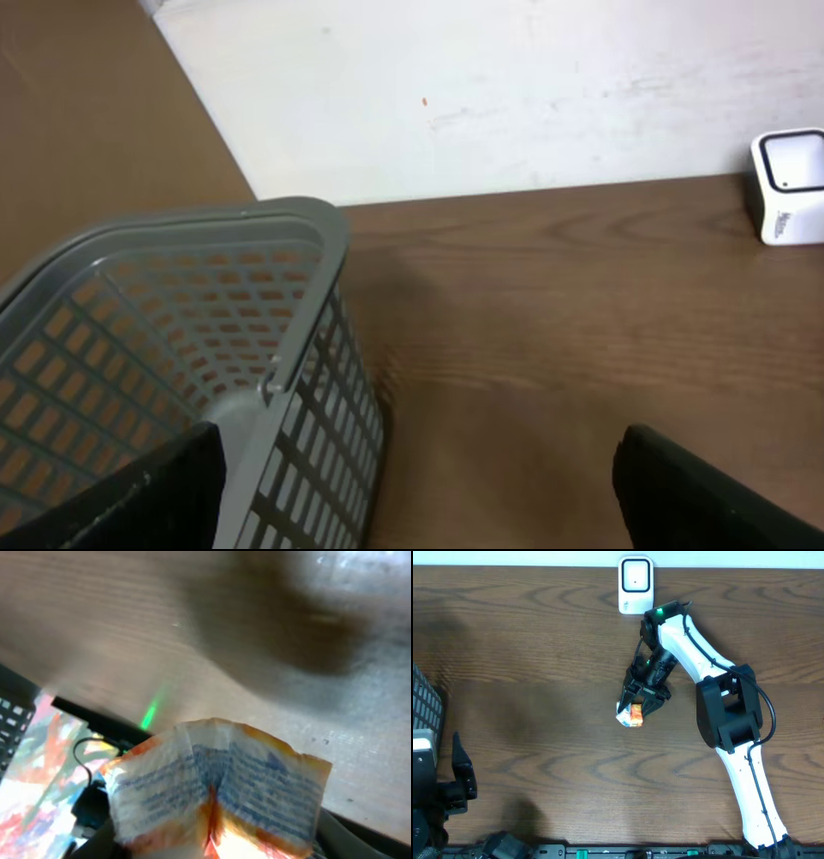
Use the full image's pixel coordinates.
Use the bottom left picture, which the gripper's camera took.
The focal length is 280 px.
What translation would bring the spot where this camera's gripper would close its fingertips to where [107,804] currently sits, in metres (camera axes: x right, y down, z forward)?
(-0.149, 0.116, 0.326)

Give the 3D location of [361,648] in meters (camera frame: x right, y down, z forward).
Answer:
(0.033, -0.012, 0.058)

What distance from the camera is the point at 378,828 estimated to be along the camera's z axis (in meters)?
0.276

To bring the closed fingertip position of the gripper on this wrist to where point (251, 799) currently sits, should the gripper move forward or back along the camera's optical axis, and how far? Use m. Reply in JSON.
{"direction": "back", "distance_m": 0.032}

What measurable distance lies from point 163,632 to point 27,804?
1161 millimetres

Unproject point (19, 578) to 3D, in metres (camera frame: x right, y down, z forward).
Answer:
(-0.070, -0.048, 0.104)

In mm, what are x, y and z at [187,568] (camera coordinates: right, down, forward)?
(-4, -30, 60)

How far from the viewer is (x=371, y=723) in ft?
0.281

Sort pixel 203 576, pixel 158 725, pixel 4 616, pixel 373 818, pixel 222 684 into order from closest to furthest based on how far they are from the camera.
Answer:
pixel 203 576
pixel 222 684
pixel 4 616
pixel 373 818
pixel 158 725

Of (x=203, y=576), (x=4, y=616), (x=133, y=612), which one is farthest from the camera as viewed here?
(x=4, y=616)

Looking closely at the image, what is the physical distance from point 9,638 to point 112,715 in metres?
0.192

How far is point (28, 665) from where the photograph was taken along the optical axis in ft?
1.016

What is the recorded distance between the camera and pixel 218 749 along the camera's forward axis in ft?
0.230

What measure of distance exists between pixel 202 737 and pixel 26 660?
0.943 ft

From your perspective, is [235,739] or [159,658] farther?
[159,658]

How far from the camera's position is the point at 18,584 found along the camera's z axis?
11.0cm

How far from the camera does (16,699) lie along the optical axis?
463mm

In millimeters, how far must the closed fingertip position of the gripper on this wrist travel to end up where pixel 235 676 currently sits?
46

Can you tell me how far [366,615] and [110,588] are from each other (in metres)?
0.068

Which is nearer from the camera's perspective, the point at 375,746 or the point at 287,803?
the point at 287,803

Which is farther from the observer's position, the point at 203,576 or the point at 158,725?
the point at 158,725

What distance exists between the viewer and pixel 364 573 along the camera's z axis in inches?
1.69

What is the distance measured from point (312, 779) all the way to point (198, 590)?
0.052 meters

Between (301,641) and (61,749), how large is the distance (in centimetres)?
117.0

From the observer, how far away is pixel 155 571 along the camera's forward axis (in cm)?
6.6

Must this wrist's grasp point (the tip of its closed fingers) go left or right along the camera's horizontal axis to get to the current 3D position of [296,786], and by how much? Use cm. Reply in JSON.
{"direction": "right", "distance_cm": 2.0}

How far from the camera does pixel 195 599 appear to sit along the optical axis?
69mm
